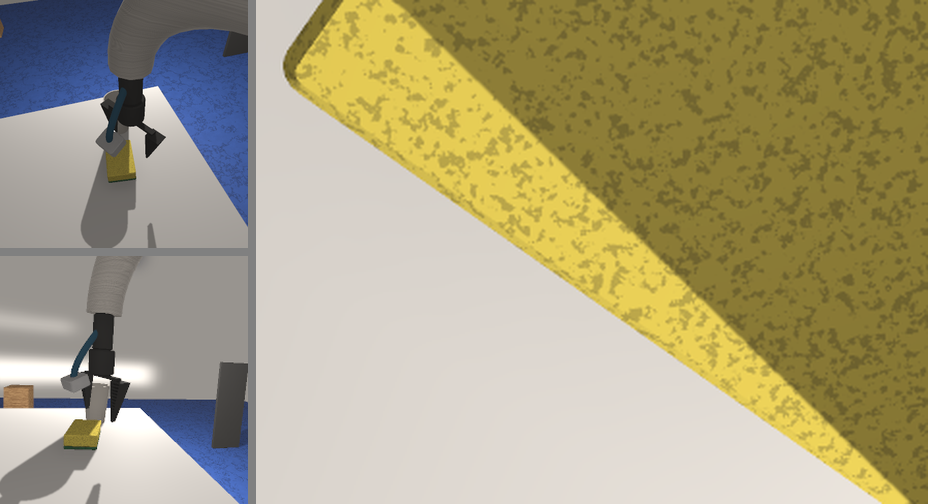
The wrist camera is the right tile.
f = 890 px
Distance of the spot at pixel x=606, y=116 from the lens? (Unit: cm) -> Around 9.7 centimetres.
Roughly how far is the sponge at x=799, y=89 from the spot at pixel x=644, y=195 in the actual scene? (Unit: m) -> Around 0.021 metres.
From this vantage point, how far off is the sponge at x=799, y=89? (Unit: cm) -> Around 9.4 centimetres.
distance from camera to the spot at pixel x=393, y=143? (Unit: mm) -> Around 100 millimetres.
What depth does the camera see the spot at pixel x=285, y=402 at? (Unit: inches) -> Around 6.0 inches.
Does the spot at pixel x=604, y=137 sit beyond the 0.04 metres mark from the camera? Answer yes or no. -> Yes.
